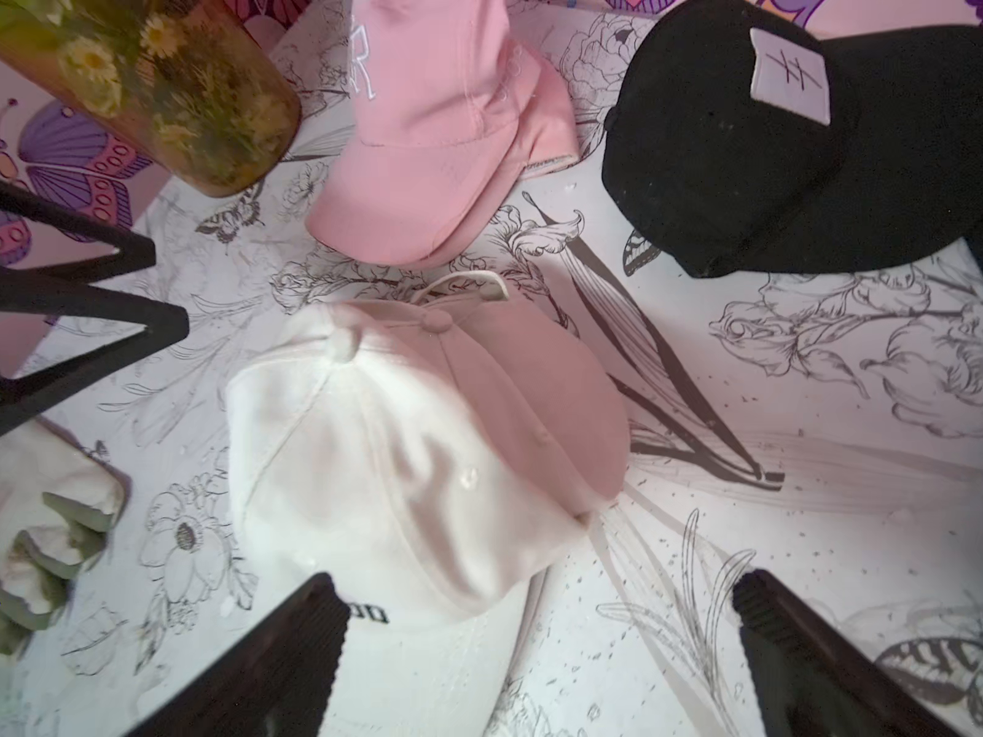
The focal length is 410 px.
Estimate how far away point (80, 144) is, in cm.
45.9
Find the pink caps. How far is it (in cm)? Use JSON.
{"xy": [429, 145], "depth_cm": 28.7}
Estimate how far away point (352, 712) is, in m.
0.236
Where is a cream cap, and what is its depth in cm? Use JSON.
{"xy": [404, 446], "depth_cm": 14.9}
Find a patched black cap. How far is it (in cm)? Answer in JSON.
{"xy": [754, 173], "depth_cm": 21.4}
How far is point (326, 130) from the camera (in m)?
0.417
